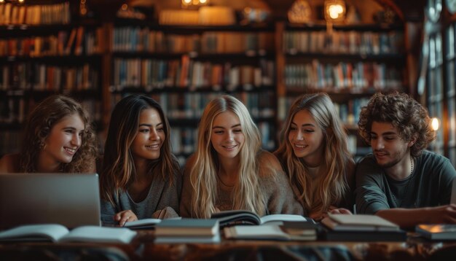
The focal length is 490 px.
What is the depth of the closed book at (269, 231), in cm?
150.5
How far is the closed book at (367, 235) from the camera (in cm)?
146.4
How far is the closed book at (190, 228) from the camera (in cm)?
145.8
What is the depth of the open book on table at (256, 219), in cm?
173.7
